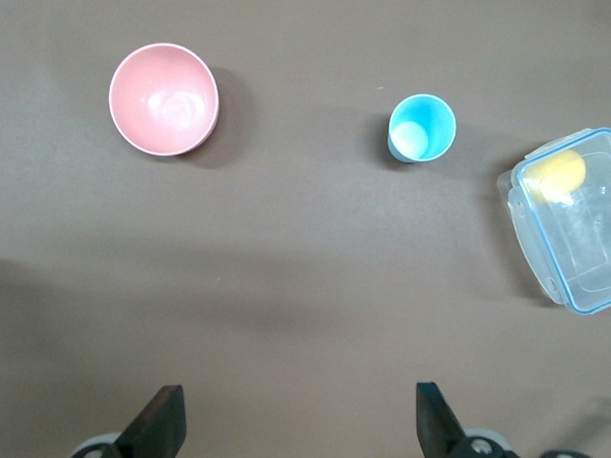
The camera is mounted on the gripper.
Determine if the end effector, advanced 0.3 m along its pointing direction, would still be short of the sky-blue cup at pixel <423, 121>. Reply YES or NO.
YES.
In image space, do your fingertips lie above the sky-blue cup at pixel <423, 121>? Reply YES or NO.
NO.
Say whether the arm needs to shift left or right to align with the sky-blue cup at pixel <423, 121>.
Right.
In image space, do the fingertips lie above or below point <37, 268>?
Below.
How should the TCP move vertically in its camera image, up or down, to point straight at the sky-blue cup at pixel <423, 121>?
Up.
